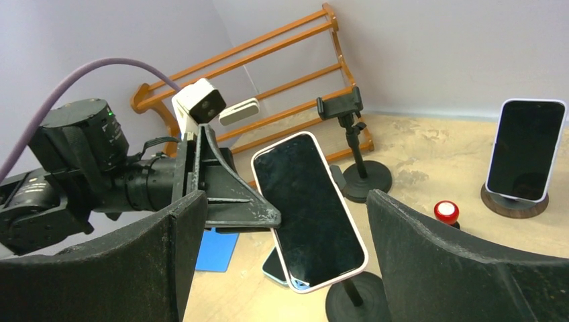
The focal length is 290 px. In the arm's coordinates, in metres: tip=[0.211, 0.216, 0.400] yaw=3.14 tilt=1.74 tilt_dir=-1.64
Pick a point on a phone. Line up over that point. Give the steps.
Phone: pixel (321, 247)
Going straight down, the gripper lands: below the picture
Error right in the picture: about -0.012 m
Error up in the picture: about 0.040 m
Picture right, in the arm's axes = (cos(yaw), sin(yaw)) = (cos(3.14), sin(3.14)) = (-1.000, 0.002)
Picture up, in the arm's axes = (-sin(yaw), cos(yaw)) = (-0.002, -1.000)
Move = error right * picture right + error up * picture up = -0.012 * (-1.000, 0.002) + 0.040 * (-0.002, -1.000) = (0.012, -0.040) m
Target = tip + move = (0.211, 0.216) + (0.012, -0.040) = (0.223, 0.176) m
Distance to move = sqrt(0.012^2 + (-0.040)^2) = 0.042 m
Lined up to begin with (within 0.02 m)? 0.042 >= 0.02, so no
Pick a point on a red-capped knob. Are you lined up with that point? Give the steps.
Red-capped knob: pixel (445, 207)
Going straight down, the gripper lands: below the picture
Error right in the picture: about 0.143 m
Error up in the picture: about 0.195 m
Picture right, in the arm's axes = (cos(yaw), sin(yaw)) = (cos(3.14), sin(3.14)) = (-1.000, 0.002)
Picture up, in the arm's axes = (-sin(yaw), cos(yaw)) = (-0.002, -1.000)
Move = error right * picture right + error up * picture up = 0.143 * (-1.000, 0.002) + 0.195 * (-0.002, -1.000) = (-0.143, -0.195) m
Target = tip + move = (0.211, 0.216) + (-0.143, -0.195) = (0.068, 0.021) m
Distance to move = sqrt((-0.143)^2 + (-0.195)^2) = 0.242 m
Lined up (within 0.02 m)? 0.242 >= 0.02, so no
